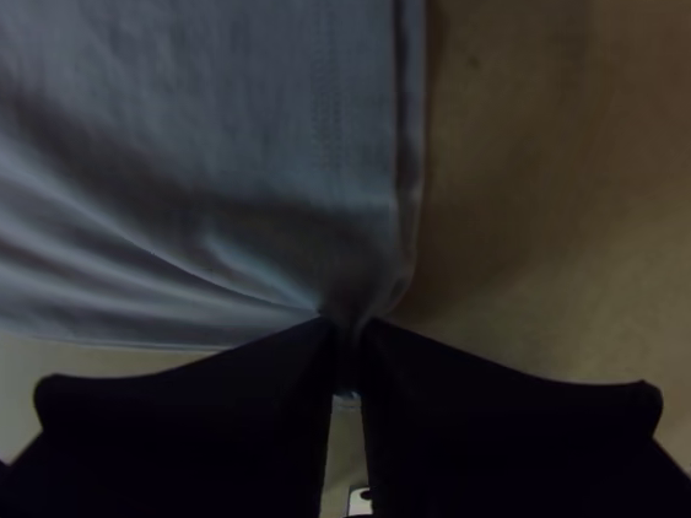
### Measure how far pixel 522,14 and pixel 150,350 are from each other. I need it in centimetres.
14.5 centimetres or so.

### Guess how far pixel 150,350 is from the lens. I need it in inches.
5.1 inches.

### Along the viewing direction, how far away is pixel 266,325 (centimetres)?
About 11.8 centimetres.

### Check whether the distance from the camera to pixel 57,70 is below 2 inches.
No.

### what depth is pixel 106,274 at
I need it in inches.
Roughly 4.3 inches.

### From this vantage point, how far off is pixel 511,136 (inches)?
Close to 3.7 inches.

